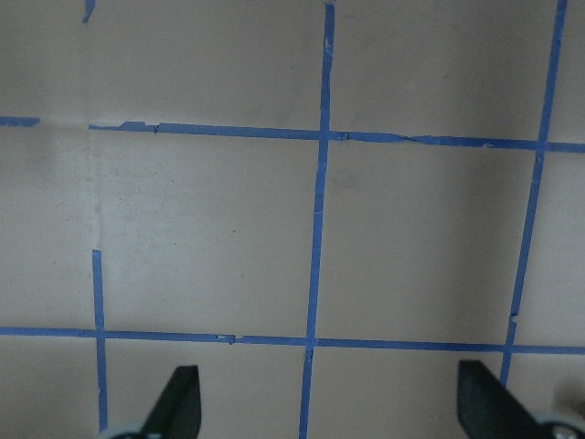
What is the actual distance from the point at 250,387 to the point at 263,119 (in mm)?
316

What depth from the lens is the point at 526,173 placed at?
0.470 meters

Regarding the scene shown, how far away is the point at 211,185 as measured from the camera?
46.7 cm

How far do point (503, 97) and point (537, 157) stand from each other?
78mm

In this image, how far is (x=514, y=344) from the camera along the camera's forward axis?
509 mm

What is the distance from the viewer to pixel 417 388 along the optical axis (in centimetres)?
51.8

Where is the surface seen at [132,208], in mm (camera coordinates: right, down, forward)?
(-179, -13, 470)

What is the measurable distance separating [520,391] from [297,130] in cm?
41.8

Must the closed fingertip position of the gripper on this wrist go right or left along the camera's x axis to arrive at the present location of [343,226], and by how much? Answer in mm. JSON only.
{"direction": "right", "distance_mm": 43}

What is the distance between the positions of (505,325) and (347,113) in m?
0.312

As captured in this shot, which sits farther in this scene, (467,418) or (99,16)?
(99,16)

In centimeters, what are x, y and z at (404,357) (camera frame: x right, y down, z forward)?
(13.2, 16.5, 51.0)

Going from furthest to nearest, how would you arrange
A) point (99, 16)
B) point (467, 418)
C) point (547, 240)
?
point (547, 240) → point (99, 16) → point (467, 418)

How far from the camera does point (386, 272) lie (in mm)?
489

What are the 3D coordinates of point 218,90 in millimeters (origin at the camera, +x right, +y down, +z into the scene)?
(-80, -136, 448)

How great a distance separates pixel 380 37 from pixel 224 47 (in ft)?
0.532

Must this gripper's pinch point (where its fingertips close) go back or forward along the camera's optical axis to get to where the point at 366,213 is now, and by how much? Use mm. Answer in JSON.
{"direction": "forward", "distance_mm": 316}

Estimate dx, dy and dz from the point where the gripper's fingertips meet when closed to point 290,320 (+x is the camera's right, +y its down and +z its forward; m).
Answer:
(-0.017, 0.061, 0.339)

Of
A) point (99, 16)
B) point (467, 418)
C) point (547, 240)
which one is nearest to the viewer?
point (467, 418)

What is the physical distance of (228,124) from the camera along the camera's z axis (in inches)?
17.91

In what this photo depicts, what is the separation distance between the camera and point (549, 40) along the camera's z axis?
44.4 cm

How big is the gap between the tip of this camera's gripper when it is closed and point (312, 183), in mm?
323

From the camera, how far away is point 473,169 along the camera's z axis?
46.8 cm

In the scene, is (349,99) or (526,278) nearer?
(349,99)

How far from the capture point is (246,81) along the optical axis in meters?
0.447

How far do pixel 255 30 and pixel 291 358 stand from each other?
370 mm

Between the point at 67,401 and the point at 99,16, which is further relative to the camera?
the point at 67,401
